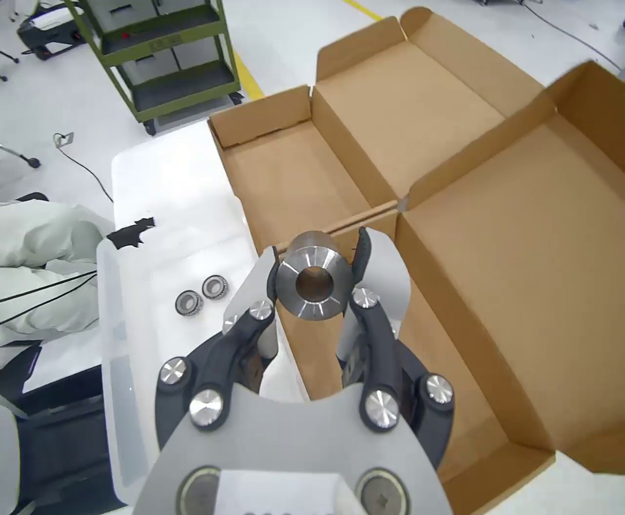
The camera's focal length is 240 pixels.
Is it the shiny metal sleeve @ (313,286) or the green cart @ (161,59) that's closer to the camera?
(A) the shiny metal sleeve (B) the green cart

(A)

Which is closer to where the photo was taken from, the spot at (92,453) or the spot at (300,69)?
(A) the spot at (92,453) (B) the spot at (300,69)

(A)

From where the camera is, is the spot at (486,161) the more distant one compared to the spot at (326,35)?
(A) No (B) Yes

(A)

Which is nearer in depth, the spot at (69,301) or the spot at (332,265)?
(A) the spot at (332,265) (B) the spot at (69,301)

(A)

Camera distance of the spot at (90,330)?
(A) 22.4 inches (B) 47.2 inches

(A)

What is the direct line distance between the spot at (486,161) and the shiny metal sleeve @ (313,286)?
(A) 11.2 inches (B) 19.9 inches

(A)

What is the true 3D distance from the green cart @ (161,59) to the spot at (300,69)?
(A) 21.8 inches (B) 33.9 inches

(B)

